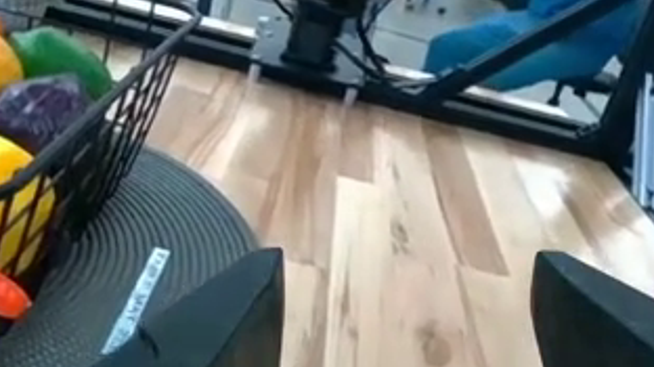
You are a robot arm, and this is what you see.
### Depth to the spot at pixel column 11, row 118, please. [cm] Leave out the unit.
33.2

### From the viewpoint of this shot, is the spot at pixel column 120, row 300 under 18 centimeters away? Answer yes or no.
No.

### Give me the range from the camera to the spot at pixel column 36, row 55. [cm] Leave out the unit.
40.0

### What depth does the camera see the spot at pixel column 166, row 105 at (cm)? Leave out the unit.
61.3

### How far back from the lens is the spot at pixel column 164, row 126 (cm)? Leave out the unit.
57.3

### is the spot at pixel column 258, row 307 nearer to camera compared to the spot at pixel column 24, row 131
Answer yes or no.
Yes.

